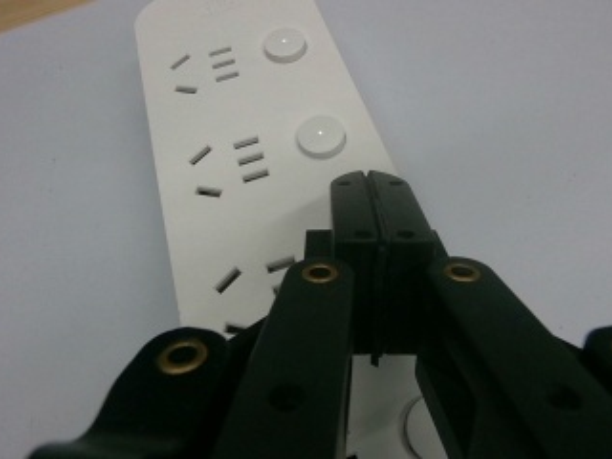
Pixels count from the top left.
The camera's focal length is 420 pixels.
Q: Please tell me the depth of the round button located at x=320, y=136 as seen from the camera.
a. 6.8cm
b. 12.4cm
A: b.
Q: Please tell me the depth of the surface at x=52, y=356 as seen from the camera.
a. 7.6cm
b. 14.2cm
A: b.
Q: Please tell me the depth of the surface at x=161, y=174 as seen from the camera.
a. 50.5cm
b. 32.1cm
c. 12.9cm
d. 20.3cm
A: c.
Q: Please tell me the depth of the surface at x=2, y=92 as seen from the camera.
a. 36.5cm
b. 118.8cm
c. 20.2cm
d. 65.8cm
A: c.
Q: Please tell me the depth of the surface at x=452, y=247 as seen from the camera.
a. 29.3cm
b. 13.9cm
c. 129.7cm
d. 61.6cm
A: b.
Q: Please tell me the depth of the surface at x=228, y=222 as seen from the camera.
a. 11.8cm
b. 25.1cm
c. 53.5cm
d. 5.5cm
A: a.
